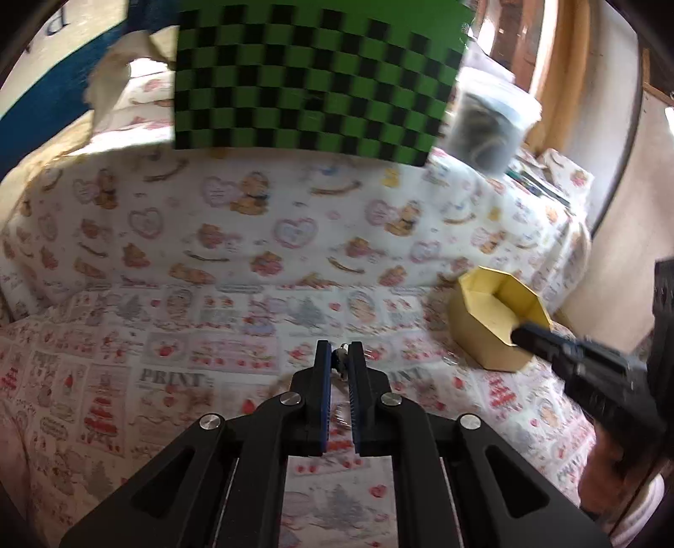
the spot at pixel (299,502) depth ... 0.116 m
foreground pick, the spot at pixel (153,420) vs the spot at pixel (459,230) ... the spot at pixel (153,420)
the spot at pixel (316,261) distance from lens ... 0.241 m
spatial distance the spot at pixel (153,420) to the spot at pixel (316,261) ... 0.195 m
